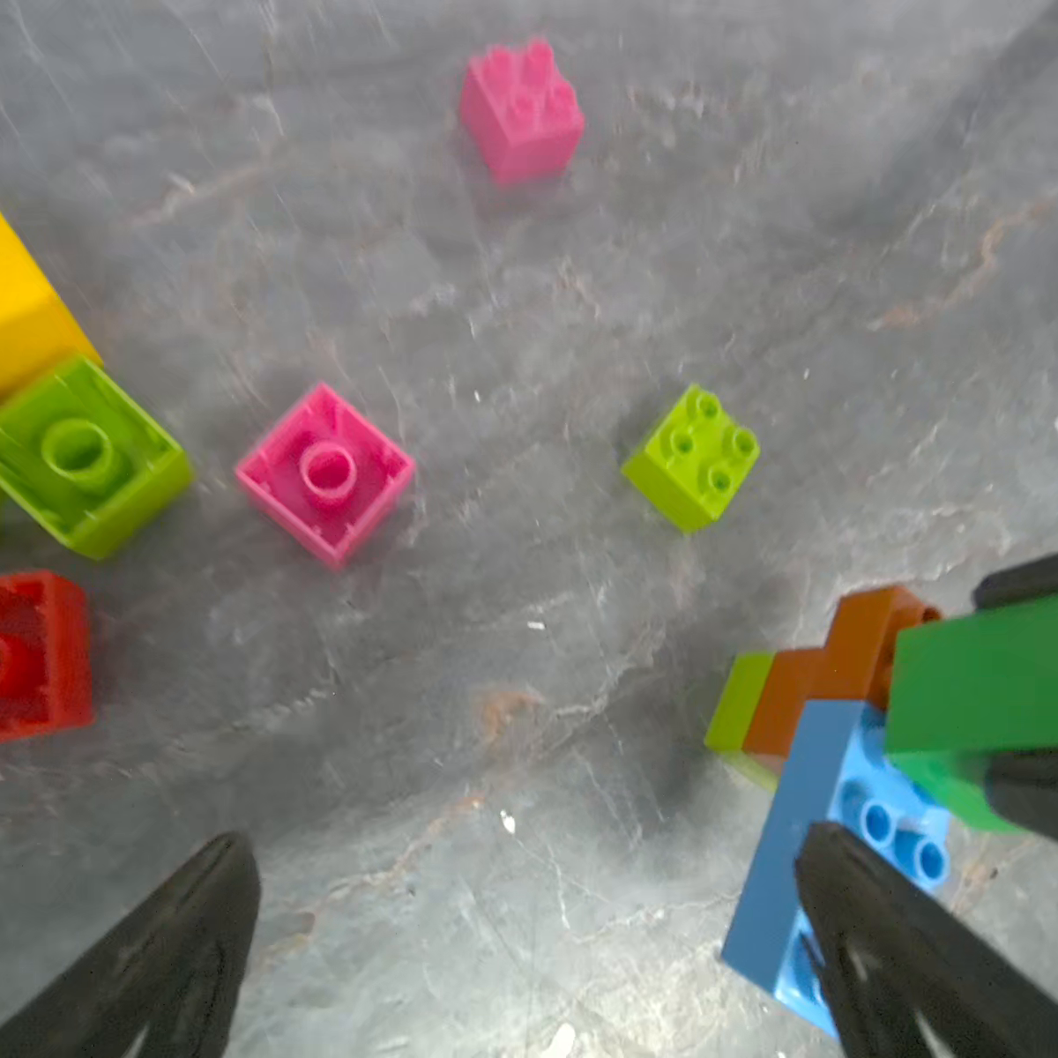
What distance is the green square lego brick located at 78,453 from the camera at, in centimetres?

14.1

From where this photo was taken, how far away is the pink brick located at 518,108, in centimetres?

19.8

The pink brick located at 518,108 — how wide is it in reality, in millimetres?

37

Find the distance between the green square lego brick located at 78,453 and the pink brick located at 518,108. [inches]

6.5

